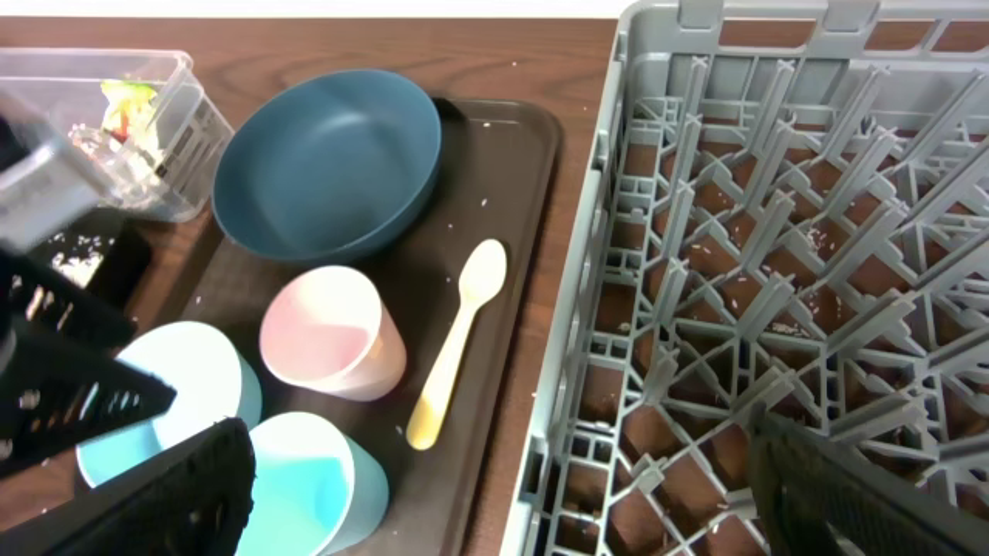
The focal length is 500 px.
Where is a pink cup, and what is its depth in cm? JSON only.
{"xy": [331, 340], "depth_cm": 34.0}
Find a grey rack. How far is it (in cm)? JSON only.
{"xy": [774, 283], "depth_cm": 26.9}
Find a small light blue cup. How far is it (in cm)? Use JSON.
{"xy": [320, 484], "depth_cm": 33.1}
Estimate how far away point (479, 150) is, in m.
0.451
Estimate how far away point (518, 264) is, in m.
0.384
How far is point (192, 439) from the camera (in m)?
0.082
